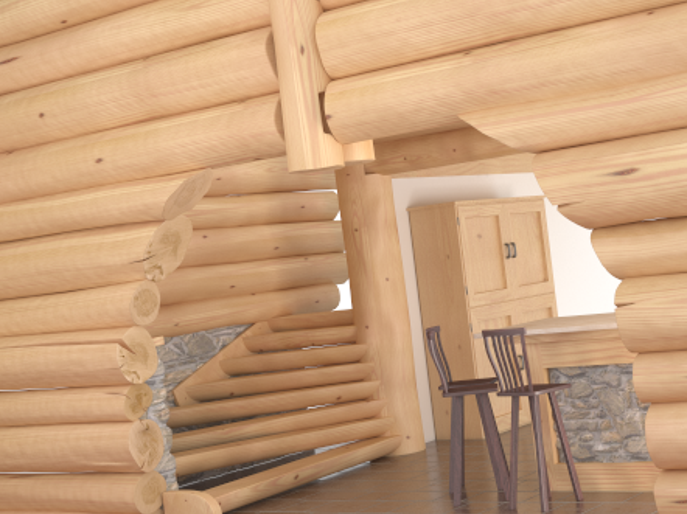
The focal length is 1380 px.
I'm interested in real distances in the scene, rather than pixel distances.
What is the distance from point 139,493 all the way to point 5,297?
2.24 m

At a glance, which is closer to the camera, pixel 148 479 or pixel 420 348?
pixel 148 479

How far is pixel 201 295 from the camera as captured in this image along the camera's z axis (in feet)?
44.1

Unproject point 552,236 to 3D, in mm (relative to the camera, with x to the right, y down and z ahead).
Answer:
(2513, -243, 16496)

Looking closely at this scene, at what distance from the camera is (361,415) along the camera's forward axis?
13309 millimetres

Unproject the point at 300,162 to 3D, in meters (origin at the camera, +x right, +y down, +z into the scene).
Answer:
(-0.29, -0.65, 9.49)

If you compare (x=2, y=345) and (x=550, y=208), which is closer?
(x=2, y=345)

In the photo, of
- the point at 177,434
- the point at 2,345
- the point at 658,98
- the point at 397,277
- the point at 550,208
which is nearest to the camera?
the point at 658,98

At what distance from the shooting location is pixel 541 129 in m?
8.47

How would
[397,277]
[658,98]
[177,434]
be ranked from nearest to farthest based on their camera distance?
1. [658,98]
2. [177,434]
3. [397,277]

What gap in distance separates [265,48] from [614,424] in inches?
148

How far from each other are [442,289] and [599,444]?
3943 mm

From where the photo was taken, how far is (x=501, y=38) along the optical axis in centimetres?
870

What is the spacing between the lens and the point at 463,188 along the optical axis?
1506 cm

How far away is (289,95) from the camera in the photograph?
951 cm

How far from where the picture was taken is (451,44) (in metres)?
8.89

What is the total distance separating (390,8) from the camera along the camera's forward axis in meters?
9.06

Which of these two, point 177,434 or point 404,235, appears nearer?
point 177,434

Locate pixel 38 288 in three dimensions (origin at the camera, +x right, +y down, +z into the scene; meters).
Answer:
(-2.55, 0.26, 11.60)

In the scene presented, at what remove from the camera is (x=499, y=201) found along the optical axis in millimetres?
14465

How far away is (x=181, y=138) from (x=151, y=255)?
41.2 inches

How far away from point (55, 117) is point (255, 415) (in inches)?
142

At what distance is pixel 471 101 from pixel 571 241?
8.36 meters
